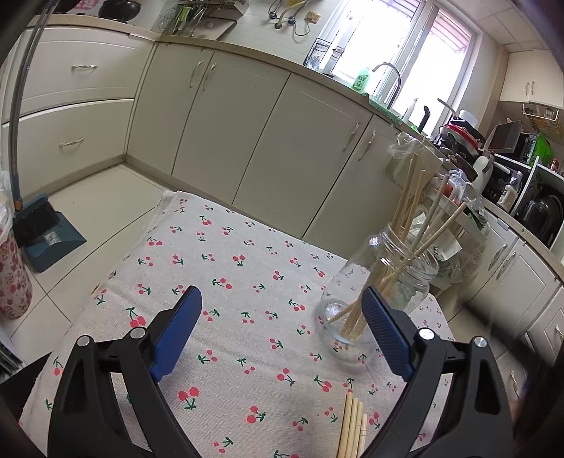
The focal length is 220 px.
From the camera's viewpoint, the farther of pixel (152, 270) and pixel (216, 188) is pixel (216, 188).
In the comparison between the cherry-print tablecloth located at (247, 267) and pixel (283, 106), the closer to the camera is the cherry-print tablecloth located at (247, 267).
Seen from the camera, pixel (223, 196) lies at a depth of 1024 mm.
Comparing pixel (296, 252) with pixel (420, 73), the nearer to the camera is pixel (296, 252).
Along the camera's viewing axis, pixel (323, 321) is 212 mm out.
The distance of the cherry-print tablecloth located at (247, 267) from pixel (152, 270) is about 101 mm.
